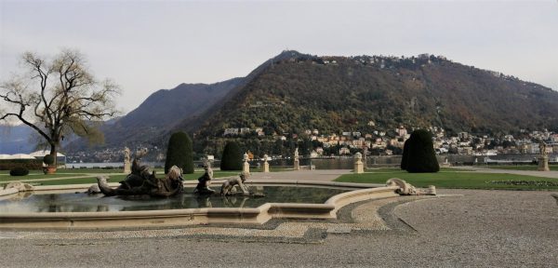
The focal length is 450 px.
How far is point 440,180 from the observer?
77.0 ft

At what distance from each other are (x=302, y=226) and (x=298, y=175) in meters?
20.9

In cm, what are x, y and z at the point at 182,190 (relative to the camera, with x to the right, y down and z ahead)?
(-332, 194, 1563)

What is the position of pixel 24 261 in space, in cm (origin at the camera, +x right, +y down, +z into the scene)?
(-397, 200, 707)

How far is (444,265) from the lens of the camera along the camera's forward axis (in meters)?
6.64

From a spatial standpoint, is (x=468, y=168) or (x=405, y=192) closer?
(x=405, y=192)

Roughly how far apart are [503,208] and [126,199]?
1129 cm

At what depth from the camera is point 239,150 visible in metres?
40.3

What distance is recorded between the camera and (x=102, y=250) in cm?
786

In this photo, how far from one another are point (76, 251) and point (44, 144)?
47236mm

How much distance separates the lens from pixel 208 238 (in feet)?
28.8

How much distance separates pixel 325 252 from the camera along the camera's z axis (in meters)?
7.57

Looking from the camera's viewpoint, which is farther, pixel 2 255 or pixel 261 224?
pixel 261 224

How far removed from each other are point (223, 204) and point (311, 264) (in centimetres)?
614

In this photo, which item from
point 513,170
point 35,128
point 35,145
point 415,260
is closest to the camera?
point 415,260

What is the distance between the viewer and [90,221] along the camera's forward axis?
10.2 m

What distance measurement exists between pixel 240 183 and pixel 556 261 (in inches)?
370

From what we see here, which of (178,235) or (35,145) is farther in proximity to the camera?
(35,145)

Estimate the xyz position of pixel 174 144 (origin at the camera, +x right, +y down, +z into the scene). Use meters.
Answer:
(-7.51, 0.77, 32.50)

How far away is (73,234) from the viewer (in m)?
9.38

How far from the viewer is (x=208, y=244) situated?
8.34m

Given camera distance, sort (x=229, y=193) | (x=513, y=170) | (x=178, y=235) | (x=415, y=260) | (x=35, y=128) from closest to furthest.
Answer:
(x=415, y=260), (x=178, y=235), (x=229, y=193), (x=513, y=170), (x=35, y=128)

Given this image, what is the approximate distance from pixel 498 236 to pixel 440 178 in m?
16.6
